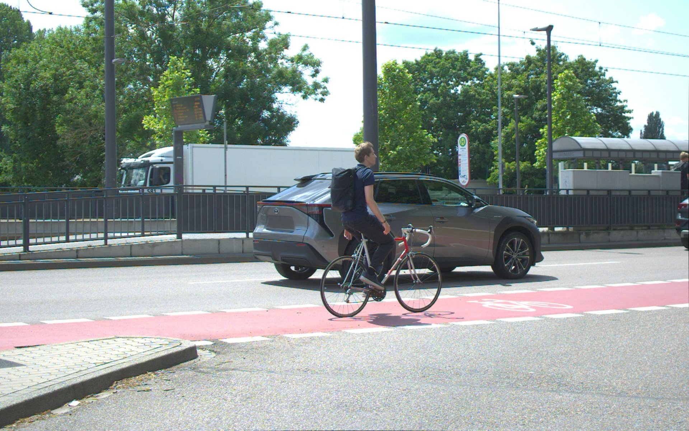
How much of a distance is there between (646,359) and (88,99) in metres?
60.8

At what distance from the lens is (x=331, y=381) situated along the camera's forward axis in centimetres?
945

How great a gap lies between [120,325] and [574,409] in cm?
578

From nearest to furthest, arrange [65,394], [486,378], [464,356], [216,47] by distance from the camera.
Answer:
[65,394] → [486,378] → [464,356] → [216,47]

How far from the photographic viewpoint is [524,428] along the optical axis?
7.80 meters

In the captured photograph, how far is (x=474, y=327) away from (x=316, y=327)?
1.68 m

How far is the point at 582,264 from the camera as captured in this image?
22643 mm

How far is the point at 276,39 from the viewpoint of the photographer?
76409 millimetres

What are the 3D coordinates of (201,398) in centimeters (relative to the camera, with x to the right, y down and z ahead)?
(-100, 133, 874)

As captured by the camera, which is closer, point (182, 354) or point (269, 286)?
point (182, 354)

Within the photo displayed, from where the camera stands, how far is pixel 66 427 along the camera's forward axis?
25.2ft

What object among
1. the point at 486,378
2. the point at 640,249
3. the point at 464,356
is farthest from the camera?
the point at 640,249

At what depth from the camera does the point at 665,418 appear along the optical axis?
8.19m

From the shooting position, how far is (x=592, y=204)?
92.0ft

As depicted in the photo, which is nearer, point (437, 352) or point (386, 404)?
point (386, 404)

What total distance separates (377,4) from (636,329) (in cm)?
1332

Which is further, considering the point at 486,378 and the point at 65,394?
the point at 486,378

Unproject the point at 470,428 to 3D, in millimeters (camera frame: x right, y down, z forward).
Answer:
(817, 1372, 7828)

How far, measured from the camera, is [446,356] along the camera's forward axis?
1088cm

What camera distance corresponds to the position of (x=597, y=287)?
1761 cm

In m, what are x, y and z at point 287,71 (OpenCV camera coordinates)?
(-3.16, -8.05, 71.55)

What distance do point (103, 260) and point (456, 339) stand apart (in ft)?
32.1

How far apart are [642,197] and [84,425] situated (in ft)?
75.5
